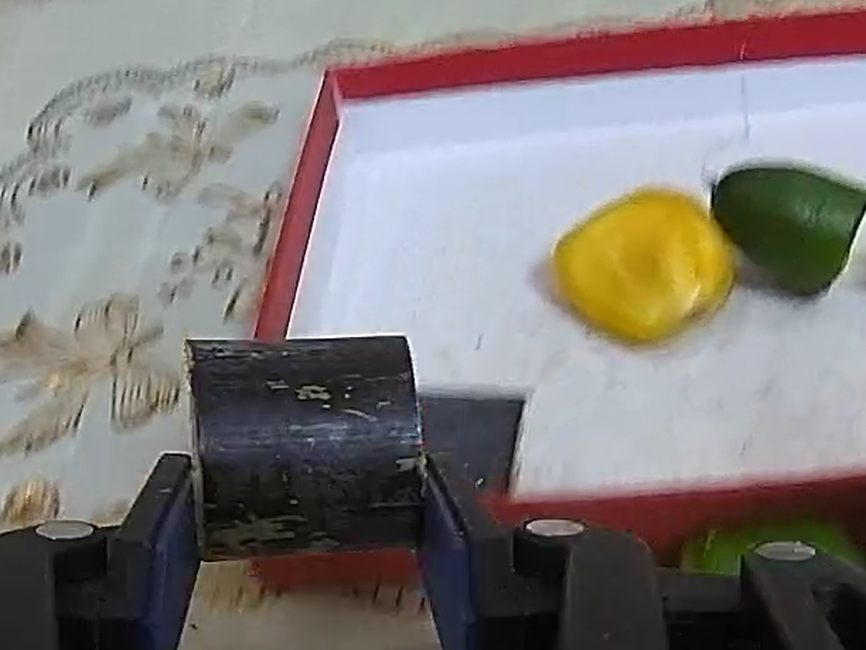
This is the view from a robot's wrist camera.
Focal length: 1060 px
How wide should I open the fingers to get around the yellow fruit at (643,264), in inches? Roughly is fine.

2 in.

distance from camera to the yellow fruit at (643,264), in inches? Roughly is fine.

10 in.

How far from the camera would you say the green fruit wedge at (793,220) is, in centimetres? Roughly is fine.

25 cm.

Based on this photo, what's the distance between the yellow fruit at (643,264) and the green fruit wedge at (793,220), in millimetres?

41 mm.

